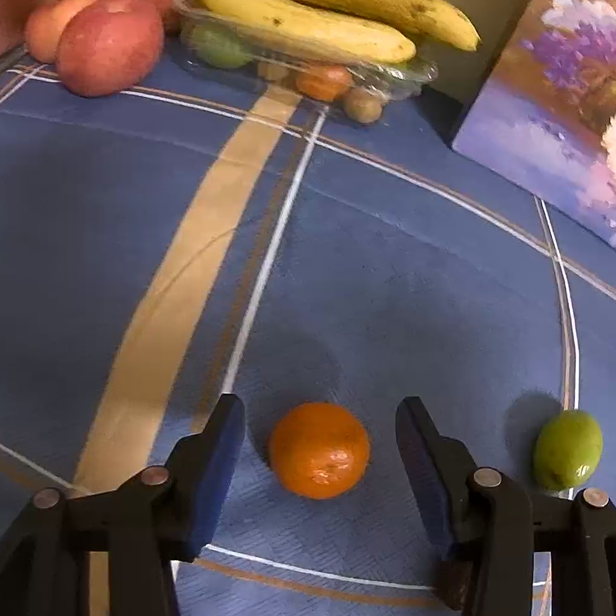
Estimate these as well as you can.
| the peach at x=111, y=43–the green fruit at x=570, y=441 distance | 13.2 inches. |
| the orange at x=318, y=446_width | 1.4 inches. |
